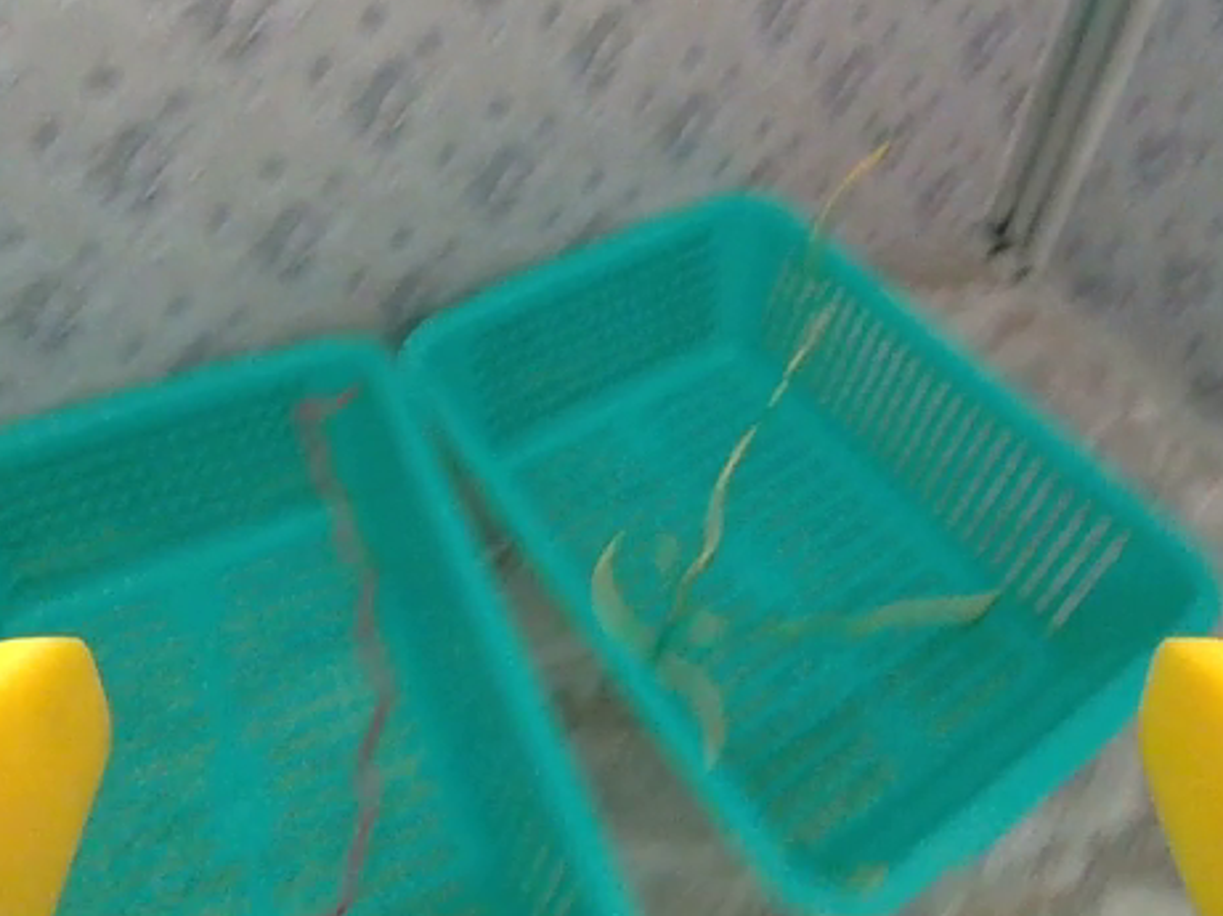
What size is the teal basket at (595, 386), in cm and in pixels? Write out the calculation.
Real size ≈ 35.5 cm
Edge pixels: (606, 241), (1044, 795)
Size in the image = √((1044 − 606)² + (795 − 241)²) = 706 px
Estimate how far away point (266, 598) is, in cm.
55.6
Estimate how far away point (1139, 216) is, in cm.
73.7
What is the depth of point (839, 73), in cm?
63.5
